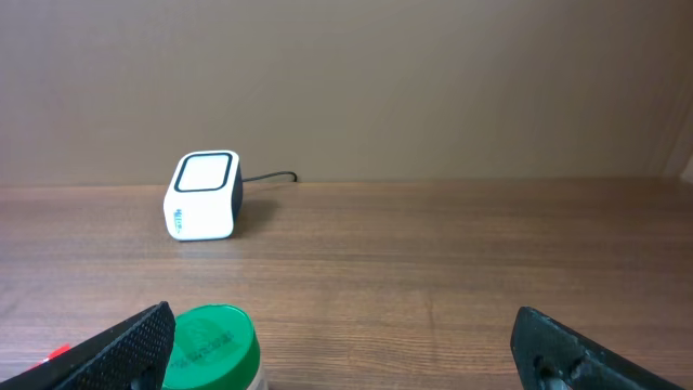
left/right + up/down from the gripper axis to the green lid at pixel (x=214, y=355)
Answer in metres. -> Left 0.075 metres, down 0.100 metres
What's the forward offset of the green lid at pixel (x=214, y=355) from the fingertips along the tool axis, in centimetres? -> 7.4 centimetres
